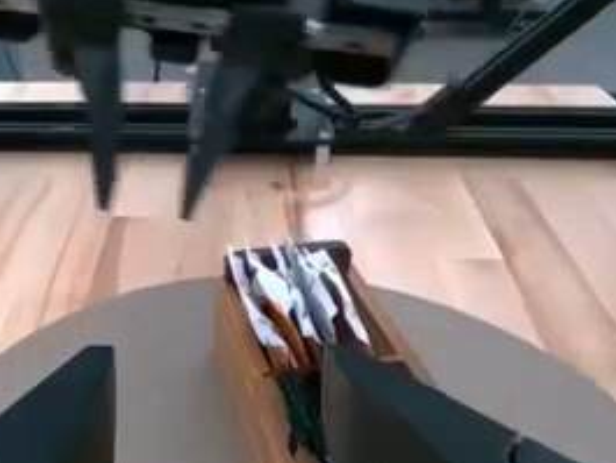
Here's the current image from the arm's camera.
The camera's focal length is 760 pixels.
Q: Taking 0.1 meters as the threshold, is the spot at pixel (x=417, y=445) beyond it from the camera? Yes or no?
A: no
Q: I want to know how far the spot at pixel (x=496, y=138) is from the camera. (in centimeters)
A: Estimated at 68.7 centimeters.
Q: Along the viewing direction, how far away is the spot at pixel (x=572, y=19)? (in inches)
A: Close to 25.1 inches.
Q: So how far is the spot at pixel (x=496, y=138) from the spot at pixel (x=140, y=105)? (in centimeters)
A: Straight line: 31.8 centimeters.
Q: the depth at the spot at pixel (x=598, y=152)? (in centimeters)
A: 70.3 centimeters.
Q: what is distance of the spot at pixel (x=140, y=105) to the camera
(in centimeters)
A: The depth is 70.7 centimeters.
